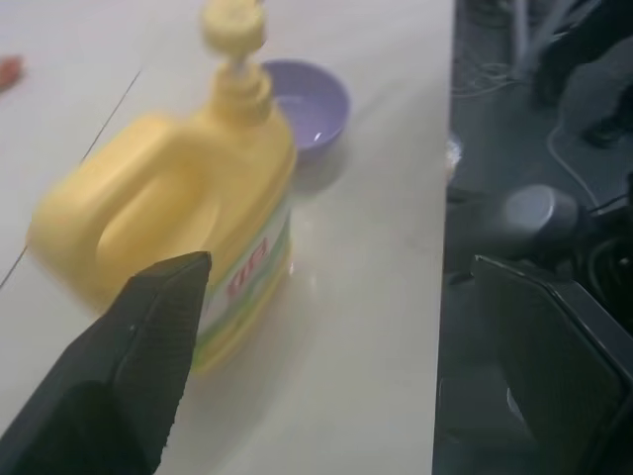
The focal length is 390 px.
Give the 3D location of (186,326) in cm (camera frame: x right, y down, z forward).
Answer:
(-2.8, 1.9, 8.5)

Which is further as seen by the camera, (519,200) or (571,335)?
(519,200)

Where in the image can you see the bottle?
[183, 213]

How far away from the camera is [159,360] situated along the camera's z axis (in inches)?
2.77

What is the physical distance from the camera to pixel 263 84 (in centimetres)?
18.5

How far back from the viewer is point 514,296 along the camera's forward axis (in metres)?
0.083

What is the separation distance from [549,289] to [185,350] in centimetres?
7.5

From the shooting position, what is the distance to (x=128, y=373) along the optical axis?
2.37 inches

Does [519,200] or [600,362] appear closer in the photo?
[600,362]

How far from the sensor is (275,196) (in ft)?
0.703

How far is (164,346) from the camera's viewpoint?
0.072 meters

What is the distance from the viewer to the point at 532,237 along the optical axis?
1.543ft

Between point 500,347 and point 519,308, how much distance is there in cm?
1.0

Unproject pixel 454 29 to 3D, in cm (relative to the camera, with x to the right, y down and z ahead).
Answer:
(19.0, -29.0, 53.2)

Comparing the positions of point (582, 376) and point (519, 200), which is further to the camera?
point (519, 200)

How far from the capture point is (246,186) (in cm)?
19.5

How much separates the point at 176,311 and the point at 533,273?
7.4cm

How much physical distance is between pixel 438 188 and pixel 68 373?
0.400m
